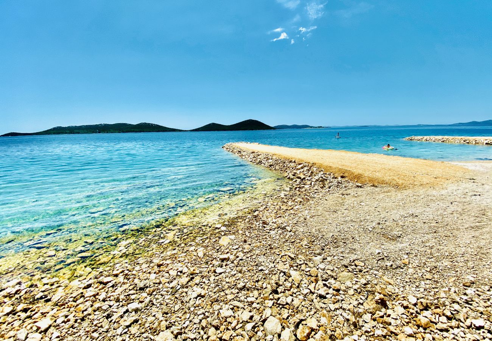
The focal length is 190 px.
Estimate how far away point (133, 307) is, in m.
4.371
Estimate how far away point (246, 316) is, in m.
4.113
